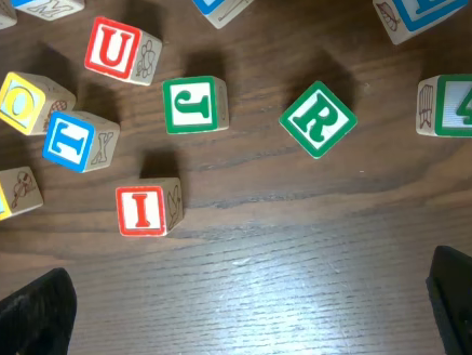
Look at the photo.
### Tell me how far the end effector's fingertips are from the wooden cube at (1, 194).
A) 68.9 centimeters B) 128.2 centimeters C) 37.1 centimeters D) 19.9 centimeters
D)

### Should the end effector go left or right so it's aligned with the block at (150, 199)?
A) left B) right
A)

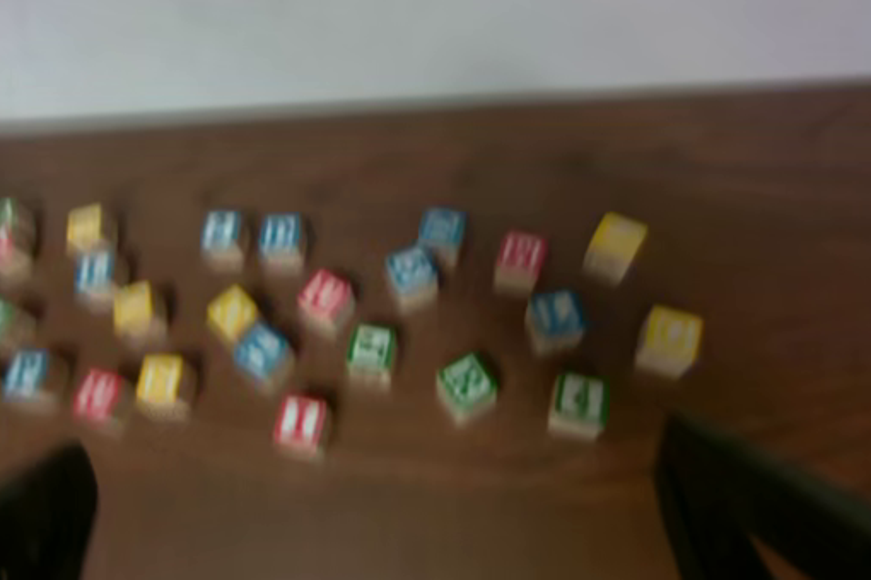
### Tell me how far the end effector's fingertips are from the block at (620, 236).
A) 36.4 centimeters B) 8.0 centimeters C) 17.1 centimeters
A)

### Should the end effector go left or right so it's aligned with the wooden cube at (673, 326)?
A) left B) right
B)

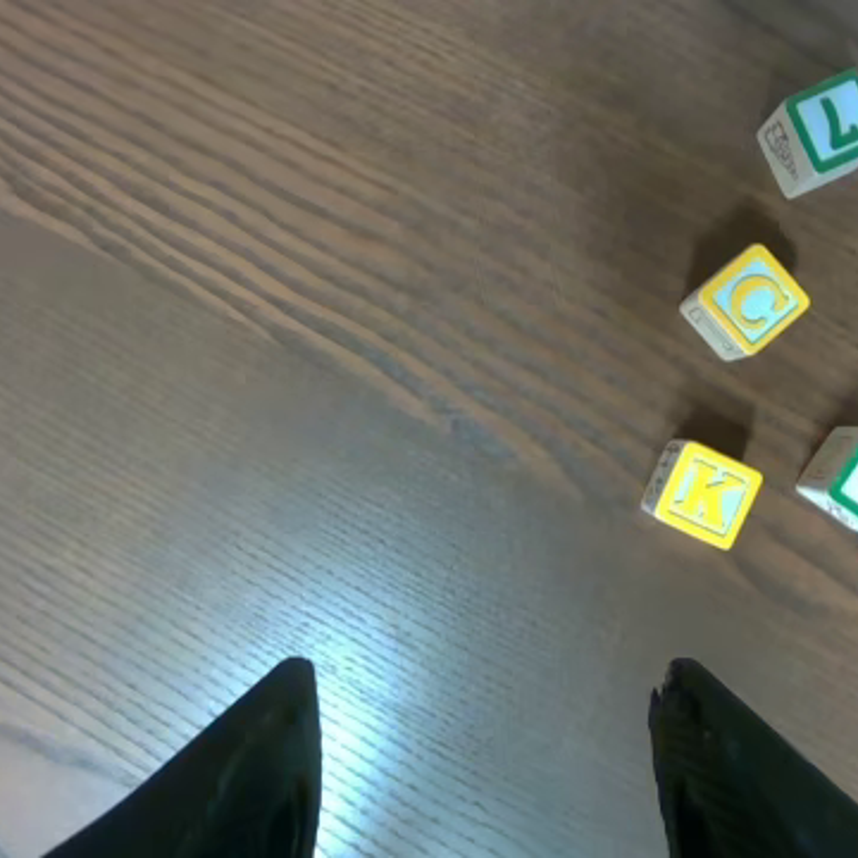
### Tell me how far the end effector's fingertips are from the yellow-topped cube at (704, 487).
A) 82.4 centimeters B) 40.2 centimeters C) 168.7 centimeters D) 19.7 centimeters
D)

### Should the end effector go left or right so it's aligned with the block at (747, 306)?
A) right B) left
A)

